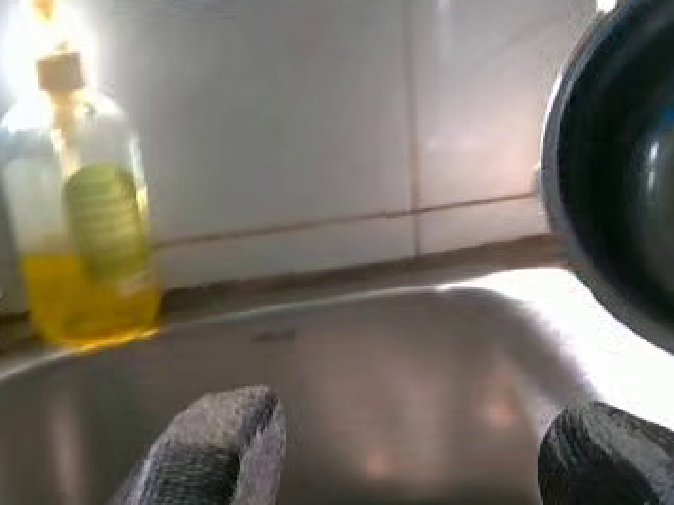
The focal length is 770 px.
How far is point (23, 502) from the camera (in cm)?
39.8
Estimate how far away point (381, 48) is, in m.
0.509
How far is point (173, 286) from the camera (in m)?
0.514
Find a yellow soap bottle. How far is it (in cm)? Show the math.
Position in the image: (67, 154)
Endpoints: (2, 179), (137, 149)
Size in pixels = √((137 − 2)² + (179 − 149)²) = 138 px
Real size ≈ 7.4 cm
Distance = focal length × real size ÷ size in pixels = 770 × 7.4 ÷ 138 = 41.3 cm
